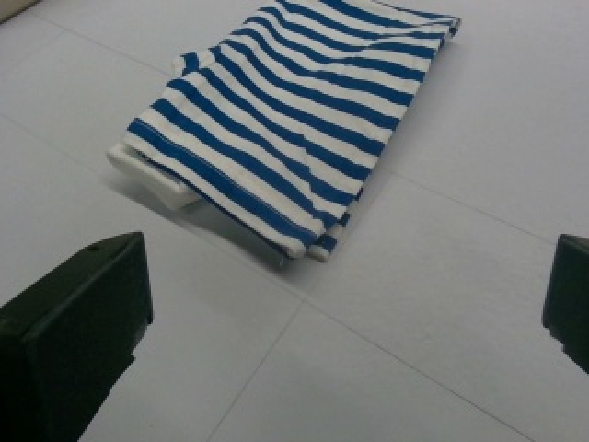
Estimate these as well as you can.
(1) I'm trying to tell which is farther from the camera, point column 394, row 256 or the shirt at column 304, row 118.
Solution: the shirt at column 304, row 118
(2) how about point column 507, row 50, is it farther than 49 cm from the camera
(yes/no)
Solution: No.
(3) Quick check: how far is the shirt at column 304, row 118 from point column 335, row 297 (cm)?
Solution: Around 11.0 cm.
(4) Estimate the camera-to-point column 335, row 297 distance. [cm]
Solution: Around 19.6 cm.
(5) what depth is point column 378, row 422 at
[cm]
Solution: Close to 16.6 cm.
